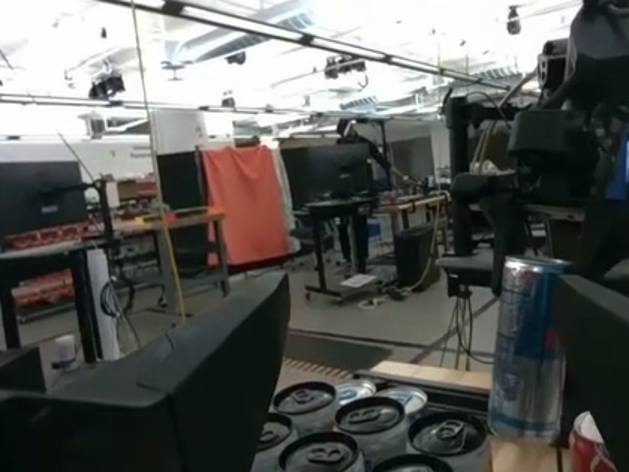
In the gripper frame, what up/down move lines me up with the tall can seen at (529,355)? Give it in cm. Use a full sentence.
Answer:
The TCP, moving up or down in the gripper's own frame to center on the tall can seen at (529,355), needs to go 15.1 cm down.
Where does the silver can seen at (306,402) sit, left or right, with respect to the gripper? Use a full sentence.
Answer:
In this image, the silver can seen at (306,402) sits on the gripper's left.
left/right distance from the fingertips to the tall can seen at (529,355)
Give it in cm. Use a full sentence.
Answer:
Centering the tool tip on the tall can seen at (529,355) calls for a sideways translation of 9.2 cm to the right.
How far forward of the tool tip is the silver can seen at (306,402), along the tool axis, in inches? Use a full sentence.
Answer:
Only counting the approach direction, the silver can seen at (306,402) is forward of the fingertip plane by 8.9 in.
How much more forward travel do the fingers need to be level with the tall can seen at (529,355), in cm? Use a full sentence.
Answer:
Along where the gripper points, the separation between its tips and the tall can seen at (529,355) is 18.0 cm.
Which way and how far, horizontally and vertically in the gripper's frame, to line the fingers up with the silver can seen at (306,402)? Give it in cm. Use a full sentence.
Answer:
The sideways and vertical offset from the gripper's axis to the silver can seen at (306,402) is 7.1 cm to the left and 23.2 cm down.
